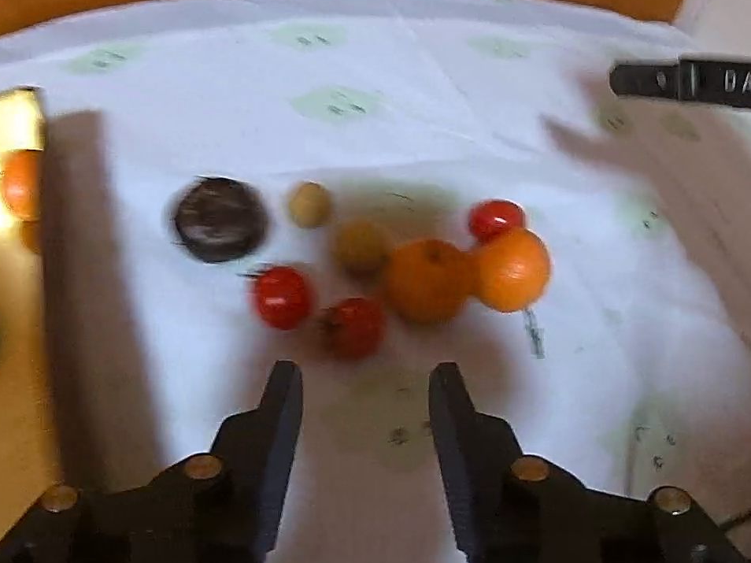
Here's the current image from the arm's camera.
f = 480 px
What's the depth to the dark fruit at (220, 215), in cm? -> 21.7 cm
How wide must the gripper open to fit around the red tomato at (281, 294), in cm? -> 2.5 cm
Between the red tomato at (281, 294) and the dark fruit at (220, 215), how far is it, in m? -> 0.051 m
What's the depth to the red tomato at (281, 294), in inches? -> 7.8 in
